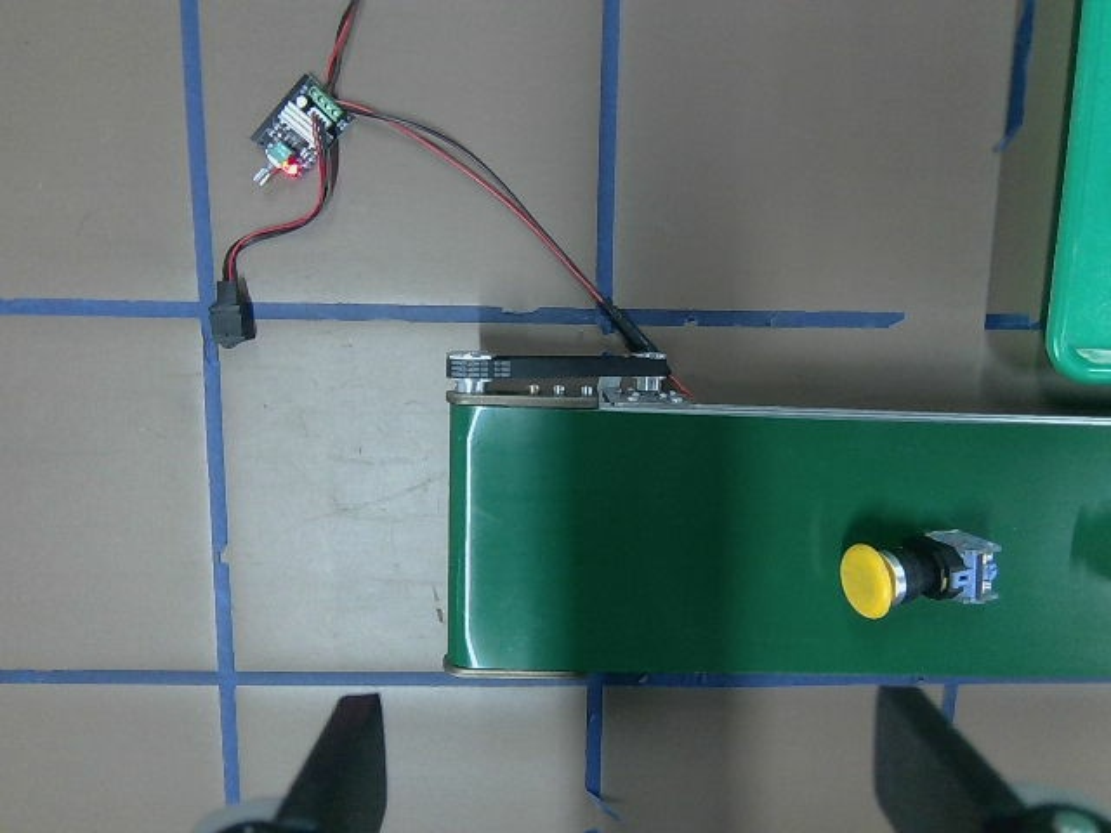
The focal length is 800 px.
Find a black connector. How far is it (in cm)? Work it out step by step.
Location: (233, 313)
Edge pixels: (225, 279), (236, 344)
Size in pixels = √((236 - 225)² + (344 - 279)²) = 66 px
True size ≈ 3.8 cm
Distance = focal length · true size / size in pixels = 800 · 3.8 / 66 = 46.1 cm
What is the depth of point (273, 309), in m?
0.483
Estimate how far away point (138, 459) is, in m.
0.496
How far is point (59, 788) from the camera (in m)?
0.530
